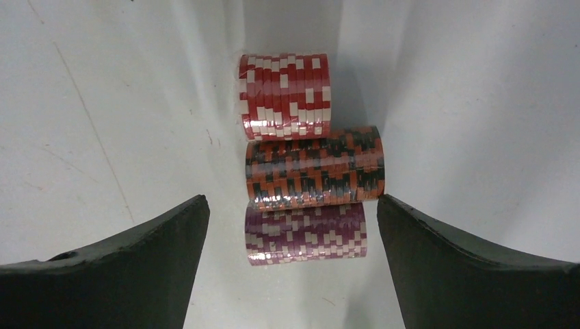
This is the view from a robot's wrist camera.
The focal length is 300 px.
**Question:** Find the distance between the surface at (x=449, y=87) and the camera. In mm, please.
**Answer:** Its depth is about 155 mm.

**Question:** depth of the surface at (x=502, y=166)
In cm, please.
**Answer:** Around 17.9 cm.

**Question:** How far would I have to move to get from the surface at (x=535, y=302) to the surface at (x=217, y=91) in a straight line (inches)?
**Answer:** About 5.9 in, straight-line.

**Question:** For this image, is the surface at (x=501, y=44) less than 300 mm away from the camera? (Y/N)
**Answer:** Y

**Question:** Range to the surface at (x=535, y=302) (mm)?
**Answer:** The depth is 53 mm.

